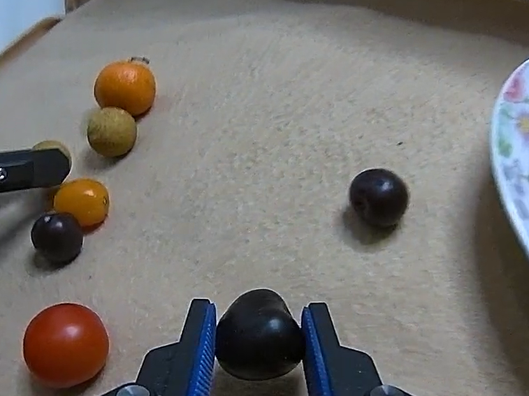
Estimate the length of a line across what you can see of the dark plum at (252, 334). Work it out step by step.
Actual span: about 2.5 cm
Opposite edges: (233, 301), (278, 377)
Span in the image = sqrt((278 - 233)^2 + (377 - 301)^2) = 88 px
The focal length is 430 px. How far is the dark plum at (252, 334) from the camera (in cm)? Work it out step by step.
Depth = focal length * actual span / span in the image = 430 * 2.5 / 88 = 12.2 cm
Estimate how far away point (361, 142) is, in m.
0.19
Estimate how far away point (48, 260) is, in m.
0.19
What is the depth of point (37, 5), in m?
0.38
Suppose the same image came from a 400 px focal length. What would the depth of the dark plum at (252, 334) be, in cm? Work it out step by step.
Depth = focal length * actual span / span in the image = 400 * 2.5 / 88 = 11.4 cm
